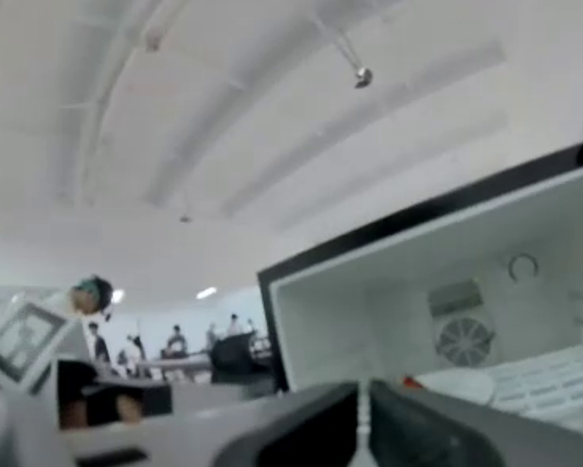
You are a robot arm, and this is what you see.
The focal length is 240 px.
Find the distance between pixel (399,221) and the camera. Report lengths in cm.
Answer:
19.6
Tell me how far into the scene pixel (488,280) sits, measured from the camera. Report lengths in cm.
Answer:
27.3
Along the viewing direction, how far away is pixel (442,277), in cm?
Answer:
32.4
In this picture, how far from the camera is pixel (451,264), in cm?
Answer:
31.1
